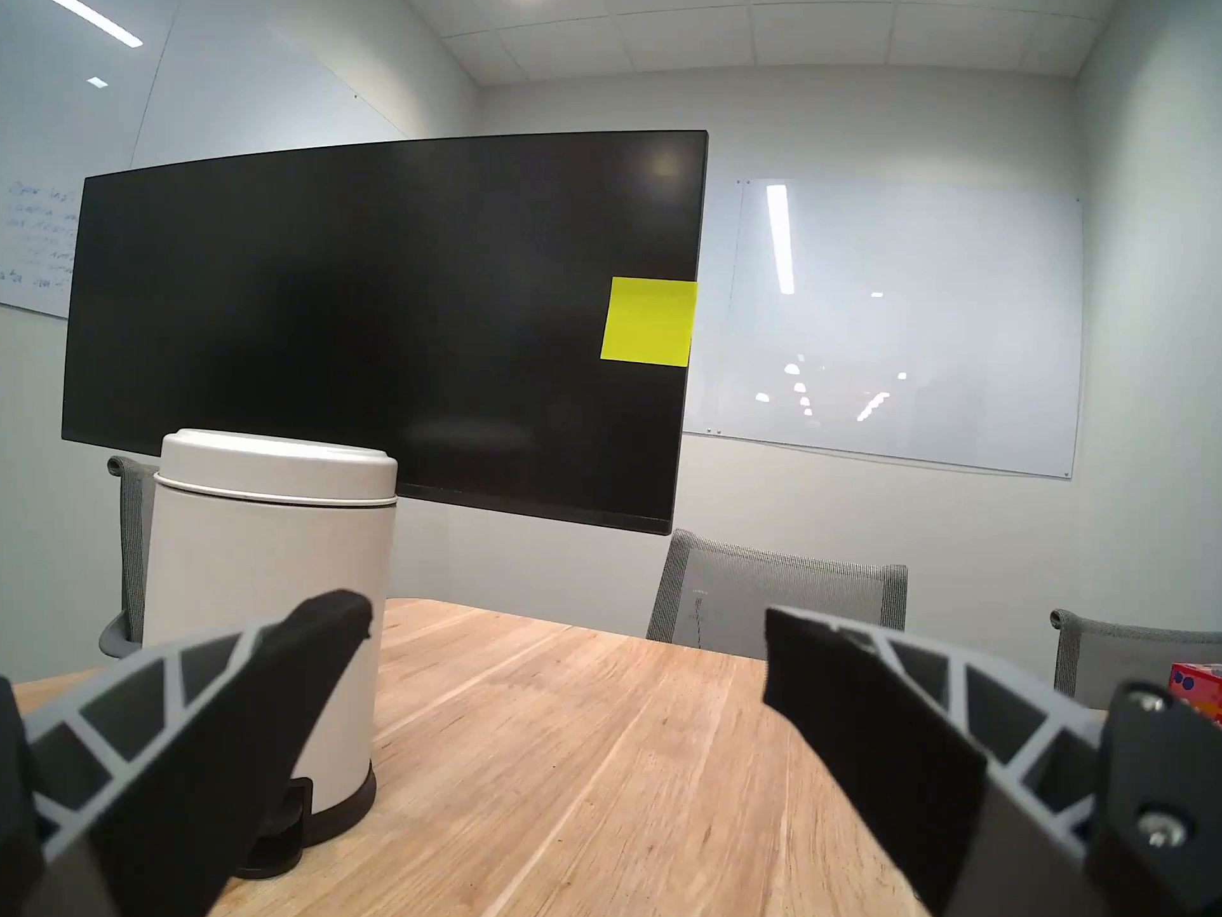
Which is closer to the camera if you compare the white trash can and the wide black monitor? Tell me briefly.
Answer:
Going with the white trash can.
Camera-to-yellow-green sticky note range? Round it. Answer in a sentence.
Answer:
It's roughly 21 inches from the lens.
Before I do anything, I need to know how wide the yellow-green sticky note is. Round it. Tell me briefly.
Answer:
Something like 3 inches.
